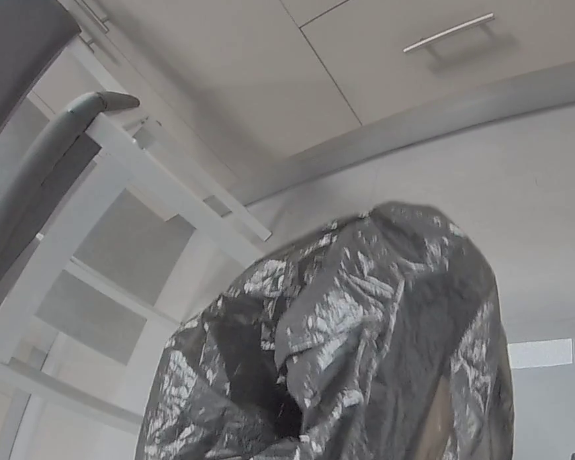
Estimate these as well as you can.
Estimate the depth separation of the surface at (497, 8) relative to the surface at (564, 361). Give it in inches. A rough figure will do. Around 6 inches.
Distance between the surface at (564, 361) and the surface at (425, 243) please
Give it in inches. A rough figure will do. Around 12 inches.
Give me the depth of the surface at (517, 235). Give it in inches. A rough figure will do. Around 16 inches.
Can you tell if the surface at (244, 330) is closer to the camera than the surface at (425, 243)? No.
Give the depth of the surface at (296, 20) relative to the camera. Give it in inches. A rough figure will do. Around 23 inches.
